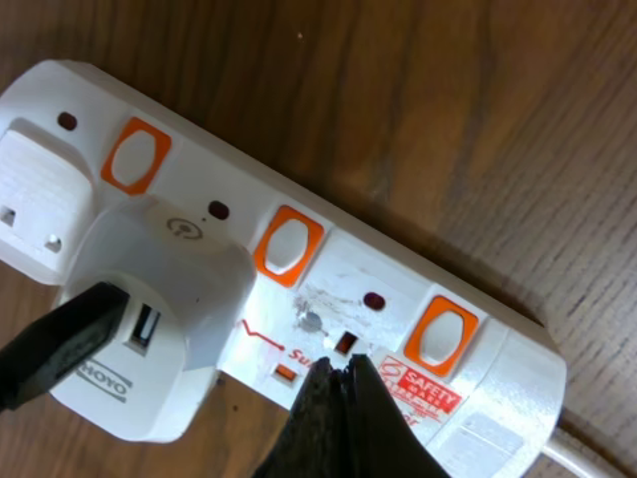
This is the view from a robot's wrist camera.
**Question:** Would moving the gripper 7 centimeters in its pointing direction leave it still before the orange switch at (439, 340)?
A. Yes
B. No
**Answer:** B

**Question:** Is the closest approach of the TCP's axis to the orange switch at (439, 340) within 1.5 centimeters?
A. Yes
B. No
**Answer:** B

